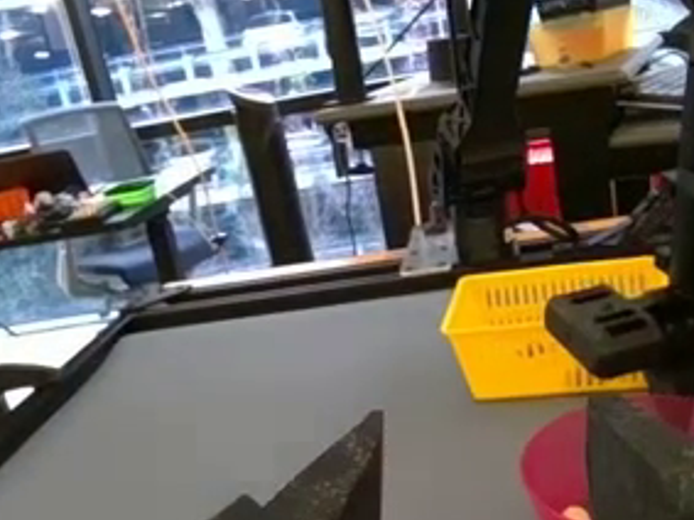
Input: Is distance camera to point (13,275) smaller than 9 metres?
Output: yes
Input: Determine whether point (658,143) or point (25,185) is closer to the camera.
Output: point (658,143)
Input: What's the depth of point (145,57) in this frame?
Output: 3.60 metres
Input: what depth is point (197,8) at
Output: 3.54 metres
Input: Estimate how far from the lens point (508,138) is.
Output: 0.70 metres
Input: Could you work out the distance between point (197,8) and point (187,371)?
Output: 3.12 metres
